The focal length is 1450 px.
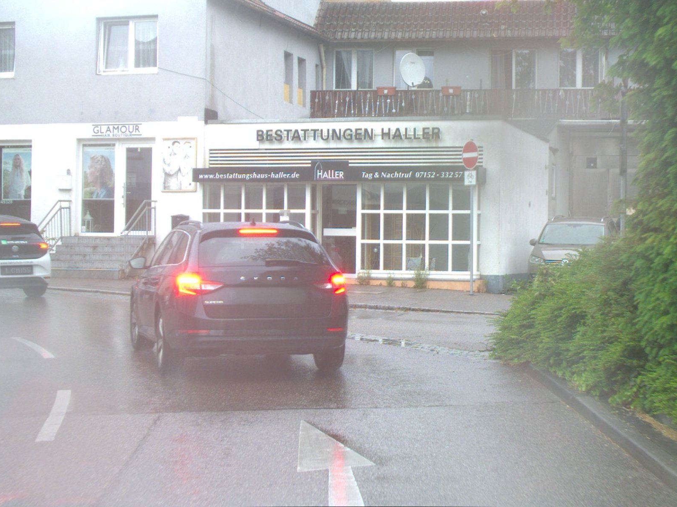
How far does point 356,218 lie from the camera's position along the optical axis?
37940mm

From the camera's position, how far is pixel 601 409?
10.5 metres

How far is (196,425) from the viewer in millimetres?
10646

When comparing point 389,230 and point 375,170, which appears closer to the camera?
point 375,170

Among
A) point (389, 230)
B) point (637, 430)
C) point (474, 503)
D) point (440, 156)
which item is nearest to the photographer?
point (474, 503)

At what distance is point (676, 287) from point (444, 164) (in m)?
23.2

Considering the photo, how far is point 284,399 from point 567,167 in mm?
28801

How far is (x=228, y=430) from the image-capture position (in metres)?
10.5

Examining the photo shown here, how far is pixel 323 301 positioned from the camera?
1298cm

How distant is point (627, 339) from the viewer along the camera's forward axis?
35.7 ft

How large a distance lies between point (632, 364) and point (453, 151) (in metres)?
22.1

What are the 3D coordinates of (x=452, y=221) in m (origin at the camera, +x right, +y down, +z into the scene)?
(2.57, -0.72, 32.49)

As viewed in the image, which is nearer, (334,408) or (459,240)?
(334,408)

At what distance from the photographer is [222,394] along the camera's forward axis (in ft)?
42.0

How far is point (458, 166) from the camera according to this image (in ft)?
107

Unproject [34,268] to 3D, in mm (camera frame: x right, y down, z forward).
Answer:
(-5471, 273, 26229)

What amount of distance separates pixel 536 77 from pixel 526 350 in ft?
120

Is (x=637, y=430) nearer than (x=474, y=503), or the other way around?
(x=474, y=503)

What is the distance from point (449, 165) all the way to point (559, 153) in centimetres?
750

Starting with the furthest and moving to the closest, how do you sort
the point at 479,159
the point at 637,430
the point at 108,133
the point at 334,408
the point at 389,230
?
1. the point at 389,230
2. the point at 108,133
3. the point at 479,159
4. the point at 334,408
5. the point at 637,430

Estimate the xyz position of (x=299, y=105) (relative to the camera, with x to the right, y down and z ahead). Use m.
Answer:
(-1.06, -4.05, 39.96)

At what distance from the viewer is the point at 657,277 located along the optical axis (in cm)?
981

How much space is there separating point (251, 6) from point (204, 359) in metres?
23.6
